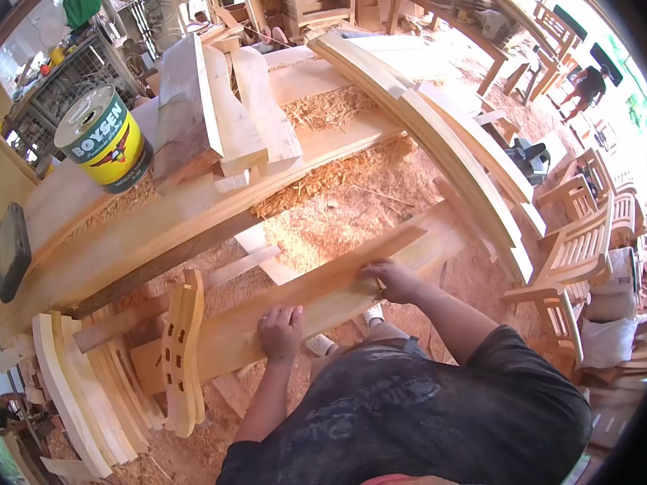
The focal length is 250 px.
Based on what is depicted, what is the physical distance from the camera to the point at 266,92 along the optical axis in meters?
0.48

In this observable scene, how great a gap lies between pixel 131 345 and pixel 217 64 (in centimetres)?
84.7

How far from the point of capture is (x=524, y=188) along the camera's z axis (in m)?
0.63

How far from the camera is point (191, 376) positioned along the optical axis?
479 mm

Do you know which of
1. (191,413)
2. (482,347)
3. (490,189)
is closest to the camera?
(482,347)

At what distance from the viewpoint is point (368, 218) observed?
4.755 feet

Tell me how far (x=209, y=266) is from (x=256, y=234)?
1.374 feet

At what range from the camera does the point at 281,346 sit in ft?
1.59

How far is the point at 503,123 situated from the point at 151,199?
7.187 ft

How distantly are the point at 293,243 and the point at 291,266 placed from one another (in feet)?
0.52

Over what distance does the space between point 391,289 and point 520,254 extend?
0.49 metres

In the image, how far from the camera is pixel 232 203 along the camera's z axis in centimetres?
50.0

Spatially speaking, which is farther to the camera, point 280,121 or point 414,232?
point 414,232

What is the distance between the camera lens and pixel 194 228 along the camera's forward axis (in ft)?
1.64

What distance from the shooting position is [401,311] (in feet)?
4.75

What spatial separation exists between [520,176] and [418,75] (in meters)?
0.49

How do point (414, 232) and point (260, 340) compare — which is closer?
point (260, 340)

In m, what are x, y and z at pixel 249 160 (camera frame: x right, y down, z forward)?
(-0.125, -0.141, 0.396)

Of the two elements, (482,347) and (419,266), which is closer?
(482,347)

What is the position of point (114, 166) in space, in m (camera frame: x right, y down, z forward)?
(-0.409, -0.149, 0.342)

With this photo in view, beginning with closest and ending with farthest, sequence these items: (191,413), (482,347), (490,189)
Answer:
1. (482,347)
2. (191,413)
3. (490,189)

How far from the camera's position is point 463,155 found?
1.802ft

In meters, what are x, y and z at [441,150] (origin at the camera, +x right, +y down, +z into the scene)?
(0.319, -0.240, 0.574)
